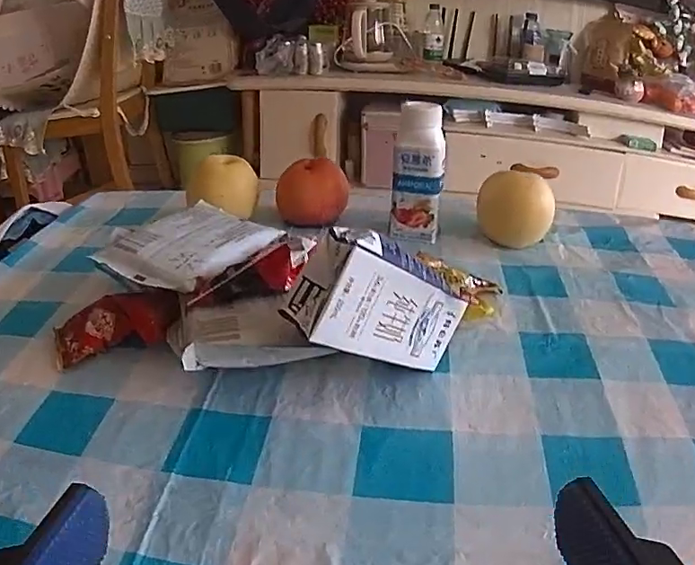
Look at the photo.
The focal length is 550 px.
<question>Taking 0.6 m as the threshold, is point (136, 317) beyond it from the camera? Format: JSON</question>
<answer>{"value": false}</answer>
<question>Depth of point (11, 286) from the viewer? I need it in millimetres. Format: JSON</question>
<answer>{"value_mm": 485}</answer>
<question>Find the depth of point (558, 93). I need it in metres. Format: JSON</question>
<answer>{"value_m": 1.475}</answer>
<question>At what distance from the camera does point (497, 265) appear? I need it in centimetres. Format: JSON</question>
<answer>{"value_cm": 51.3}</answer>
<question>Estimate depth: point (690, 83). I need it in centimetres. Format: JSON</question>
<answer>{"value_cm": 141.9}</answer>
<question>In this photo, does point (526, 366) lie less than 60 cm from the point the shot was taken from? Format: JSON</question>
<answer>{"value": true}</answer>
